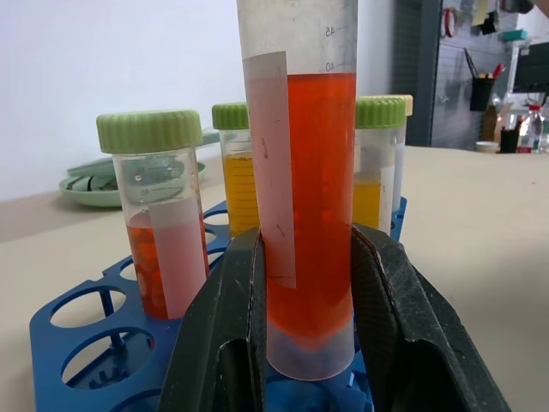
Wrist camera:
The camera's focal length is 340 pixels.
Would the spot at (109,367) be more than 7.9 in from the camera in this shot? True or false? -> False
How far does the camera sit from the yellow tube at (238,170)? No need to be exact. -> Approximately 7 in
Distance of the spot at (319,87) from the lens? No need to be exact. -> Approximately 3 in
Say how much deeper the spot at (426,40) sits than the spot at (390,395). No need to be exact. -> Approximately 39 in
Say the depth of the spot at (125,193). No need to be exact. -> Approximately 5 in
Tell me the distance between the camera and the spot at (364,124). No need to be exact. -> Approximately 6 in
